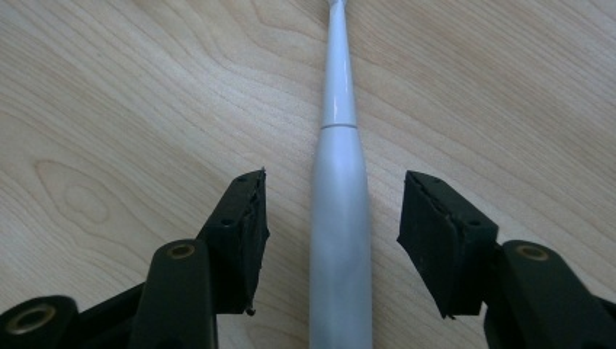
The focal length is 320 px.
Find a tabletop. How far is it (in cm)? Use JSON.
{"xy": [108, 108], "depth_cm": 15.1}
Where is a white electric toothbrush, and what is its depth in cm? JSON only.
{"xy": [340, 218], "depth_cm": 11.1}
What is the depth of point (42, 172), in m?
0.149
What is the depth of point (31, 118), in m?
0.151
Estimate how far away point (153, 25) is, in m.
0.155
